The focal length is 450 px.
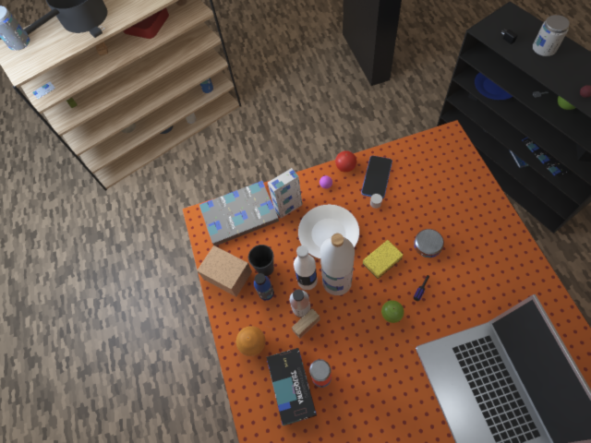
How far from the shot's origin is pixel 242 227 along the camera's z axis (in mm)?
1446

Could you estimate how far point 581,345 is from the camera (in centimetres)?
122.9

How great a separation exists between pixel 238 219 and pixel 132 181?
123.5 centimetres

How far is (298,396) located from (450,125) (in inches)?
40.95

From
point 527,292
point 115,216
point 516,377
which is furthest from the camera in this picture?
point 115,216

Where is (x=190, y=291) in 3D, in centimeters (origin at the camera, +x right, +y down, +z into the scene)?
(-49.7, 33.0, 214.5)

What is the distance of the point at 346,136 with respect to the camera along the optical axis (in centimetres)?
247.7

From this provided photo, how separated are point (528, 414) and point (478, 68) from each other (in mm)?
1384

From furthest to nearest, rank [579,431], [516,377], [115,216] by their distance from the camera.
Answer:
[115,216]
[516,377]
[579,431]

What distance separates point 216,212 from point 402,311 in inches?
25.89

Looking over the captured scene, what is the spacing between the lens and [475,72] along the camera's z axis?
6.829 ft

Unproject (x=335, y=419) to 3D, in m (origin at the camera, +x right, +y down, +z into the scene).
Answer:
(0.106, 0.523, 1.195)

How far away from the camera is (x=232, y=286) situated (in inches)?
51.35

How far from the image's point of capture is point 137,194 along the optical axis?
2416mm

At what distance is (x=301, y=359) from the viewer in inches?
48.66

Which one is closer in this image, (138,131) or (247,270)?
(247,270)

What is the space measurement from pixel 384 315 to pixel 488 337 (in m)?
0.287

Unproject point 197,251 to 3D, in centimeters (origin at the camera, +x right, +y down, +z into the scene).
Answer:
(-31.4, 9.6, 144.8)

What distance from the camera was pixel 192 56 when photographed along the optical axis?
85.67 inches

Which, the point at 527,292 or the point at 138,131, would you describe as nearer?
the point at 527,292

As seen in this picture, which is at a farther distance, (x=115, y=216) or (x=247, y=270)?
(x=115, y=216)

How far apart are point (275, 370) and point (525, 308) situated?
66.1 cm

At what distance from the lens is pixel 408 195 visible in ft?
4.848
